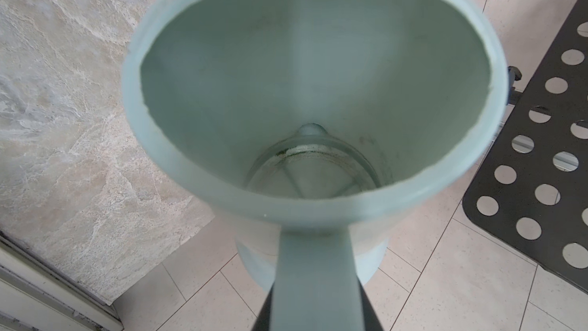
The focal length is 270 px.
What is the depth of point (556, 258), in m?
0.28
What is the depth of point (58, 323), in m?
0.32
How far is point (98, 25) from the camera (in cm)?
25.1
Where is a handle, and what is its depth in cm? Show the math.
Position in the image: (316, 310)
Endpoints: (273, 291), (359, 291)
Size in the image = 359 - 273 = 86 px
Real size: about 1.8 cm
Distance from the camera = focal length * real size / size in the image = 270 * 1.8 / 86 = 5.7 cm
